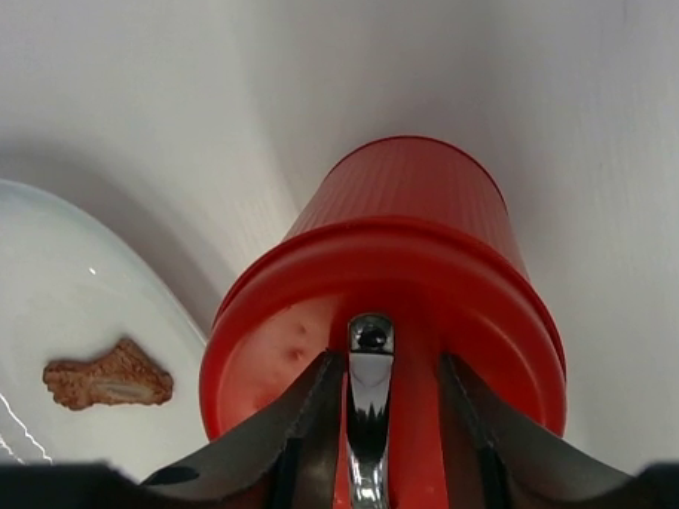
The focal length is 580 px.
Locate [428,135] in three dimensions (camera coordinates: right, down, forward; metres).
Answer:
(0.044, -0.058, 0.287)

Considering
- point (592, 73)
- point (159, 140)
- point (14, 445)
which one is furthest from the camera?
point (14, 445)

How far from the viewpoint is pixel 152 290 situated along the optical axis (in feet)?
1.085

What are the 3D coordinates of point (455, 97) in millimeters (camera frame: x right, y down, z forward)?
(56, -75, 278)

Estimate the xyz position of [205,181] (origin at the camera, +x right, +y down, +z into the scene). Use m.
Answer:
(-0.069, -0.038, 0.315)

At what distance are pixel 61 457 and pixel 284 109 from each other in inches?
10.88

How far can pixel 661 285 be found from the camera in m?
0.294

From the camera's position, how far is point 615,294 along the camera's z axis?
0.984 feet

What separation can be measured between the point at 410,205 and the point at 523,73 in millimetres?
142

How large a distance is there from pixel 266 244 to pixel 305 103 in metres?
0.078

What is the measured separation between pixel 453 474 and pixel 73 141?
0.927 feet

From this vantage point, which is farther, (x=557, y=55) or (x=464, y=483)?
(x=557, y=55)

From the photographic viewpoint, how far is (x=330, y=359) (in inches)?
5.32

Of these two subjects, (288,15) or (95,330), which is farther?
(95,330)

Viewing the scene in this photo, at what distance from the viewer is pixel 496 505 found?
62 mm

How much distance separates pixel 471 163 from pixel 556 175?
0.146 feet

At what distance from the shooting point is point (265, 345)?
15.2 cm

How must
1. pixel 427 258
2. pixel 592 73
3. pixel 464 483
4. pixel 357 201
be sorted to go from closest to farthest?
pixel 464 483 < pixel 427 258 < pixel 357 201 < pixel 592 73

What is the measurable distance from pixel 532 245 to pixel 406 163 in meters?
0.105

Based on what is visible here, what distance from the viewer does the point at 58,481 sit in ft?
0.116

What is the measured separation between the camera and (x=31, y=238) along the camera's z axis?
0.330m

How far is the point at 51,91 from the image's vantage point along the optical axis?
0.311 m

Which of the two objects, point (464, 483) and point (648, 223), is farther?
point (648, 223)
